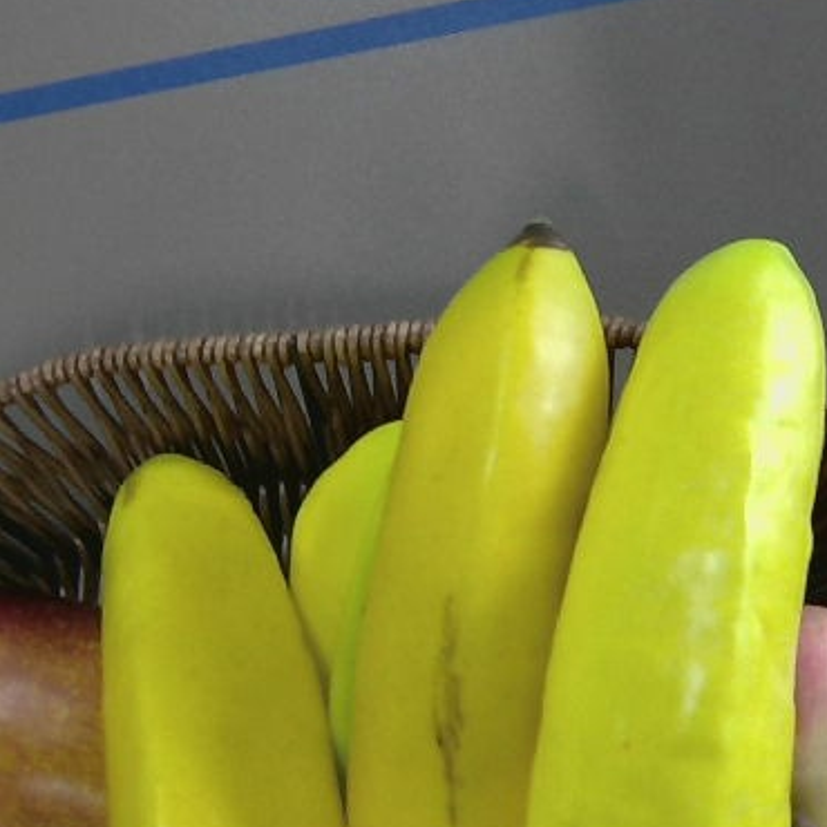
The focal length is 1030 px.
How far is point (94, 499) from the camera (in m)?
0.279
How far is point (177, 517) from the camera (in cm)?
23.4
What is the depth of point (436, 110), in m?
0.302
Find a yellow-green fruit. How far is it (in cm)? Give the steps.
Location: (217, 727)
Edge pixels: (102, 665), (310, 655)
Size in the image = √((310 − 102)² + (665 − 655)²) = 208 px
Actual size ≈ 4.2 cm
Distance from the camera = focal length × actual size / size in the image = 1030 × 4.2 / 208 = 20.8 cm
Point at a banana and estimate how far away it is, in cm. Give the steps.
Location: (669, 709)
Edge pixels: (578, 543), (805, 563)
Size in the image = √((805 − 578)² + (563 − 543)²) = 228 px
Actual size ≈ 3.7 cm
Distance from the camera = focal length × actual size / size in the image = 1030 × 3.7 / 228 = 16.7 cm
